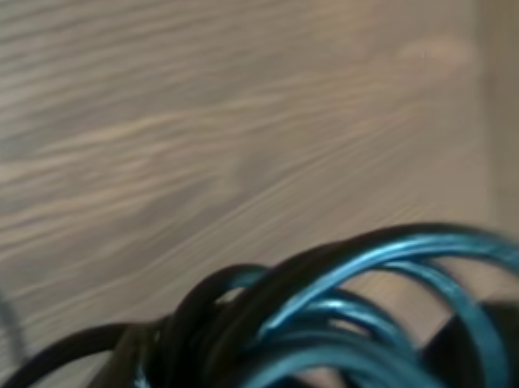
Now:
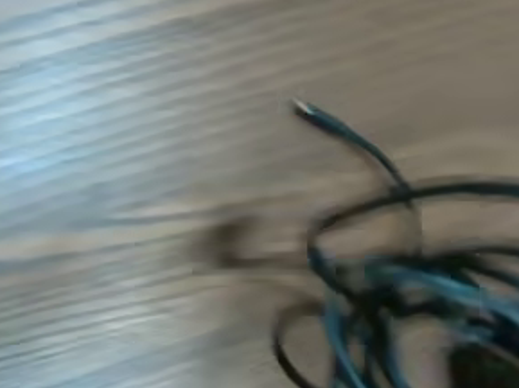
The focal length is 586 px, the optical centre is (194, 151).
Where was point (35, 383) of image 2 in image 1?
out of view
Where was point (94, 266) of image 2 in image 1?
out of view
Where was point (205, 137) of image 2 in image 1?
out of view
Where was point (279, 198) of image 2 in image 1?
out of view
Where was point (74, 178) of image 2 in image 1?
out of view
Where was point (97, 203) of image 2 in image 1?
out of view
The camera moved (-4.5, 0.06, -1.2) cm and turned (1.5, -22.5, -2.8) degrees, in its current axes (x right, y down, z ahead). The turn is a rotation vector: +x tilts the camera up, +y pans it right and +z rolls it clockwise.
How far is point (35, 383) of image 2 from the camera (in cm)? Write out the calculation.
Match in image 1: out of view, so can't triangulate
Depth ~ 27.2 cm
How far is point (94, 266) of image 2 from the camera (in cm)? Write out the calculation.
Match in image 1: out of view, so can't triangulate
Depth ~ 28.4 cm
